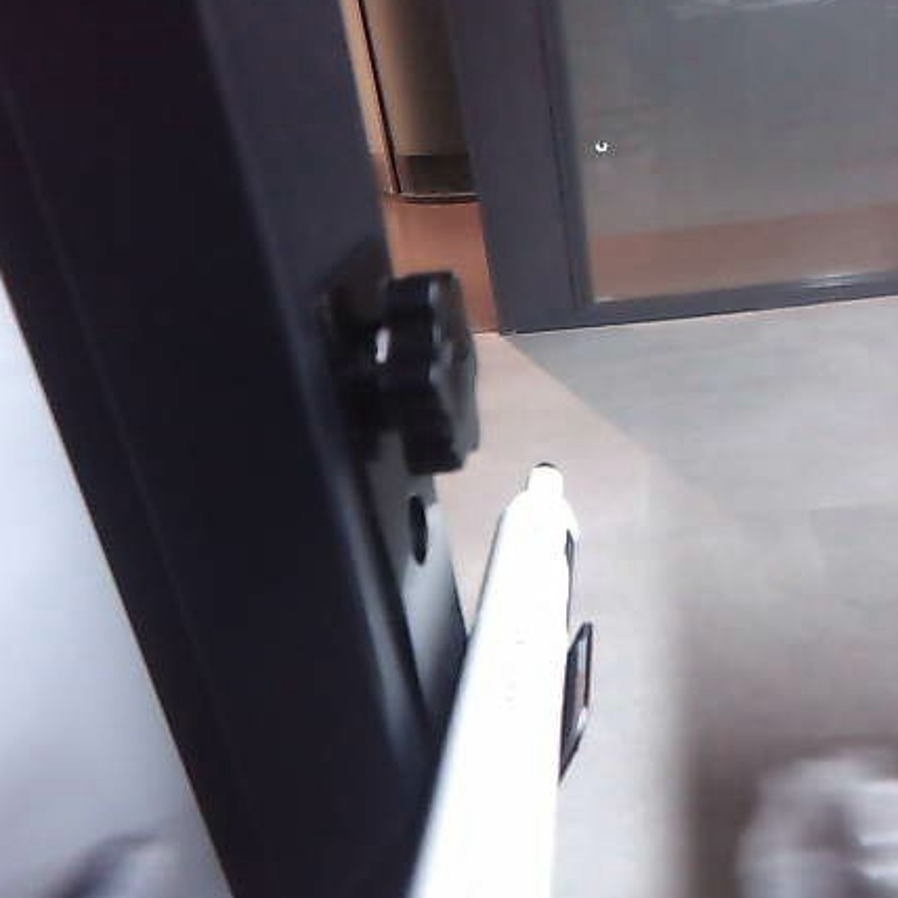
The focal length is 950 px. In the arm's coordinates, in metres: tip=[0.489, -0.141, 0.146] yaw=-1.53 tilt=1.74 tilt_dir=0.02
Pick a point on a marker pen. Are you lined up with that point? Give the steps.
Marker pen: pixel (502, 706)
Where the gripper would land, going straight down: (465, 893)
Error right in the picture ≈ 0.003 m
Error up in the picture ≈ 0.028 m
Picture right, in the arm's axes = (cos(yaw), sin(yaw)) = (cos(-1.53), sin(-1.53)) = (0.041, -0.999)
Picture up, in the arm's axes = (-sin(yaw), cos(yaw)) = (0.999, 0.041)
Move = error right * picture right + error up * picture up = 0.003 * (0.041, -0.999) + 0.028 * (0.999, 0.041) = (0.028, -0.002) m
New position = tip + move = (0.489, -0.141) + (0.028, -0.002) = (0.517, -0.143) m
Distance to move = sqrt(0.028^2 + (-0.002)^2) = 0.028 m
Lined up (within 0.02 m)? 0.028 >= 0.02, so no
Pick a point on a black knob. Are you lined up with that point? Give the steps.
Black knob: pixel (418, 370)
Where the gripper would land, going straight down: (465, 893)
Error right in the picture ≈ 0.001 m
Error up in the picture ≈ 0.023 m
Picture right, in the arm's axes = (cos(yaw), sin(yaw)) = (cos(-1.53), sin(-1.53)) = (0.041, -0.999)
Picture up, in the arm's axes = (-sin(yaw), cos(yaw)) = (0.999, 0.041)
Move = error right * picture right + error up * picture up = 0.001 * (0.041, -0.999) + 0.023 * (0.999, 0.041) = (0.023, 0.000) m
New position = tip + move = (0.489, -0.141) + (0.023, 0.000) = (0.512, -0.141) m
Distance to move = sqrt(0.023^2 + 0.000^2) = 0.023 m
Lined up (within 0.02 m)? 0.023 >= 0.02, so no
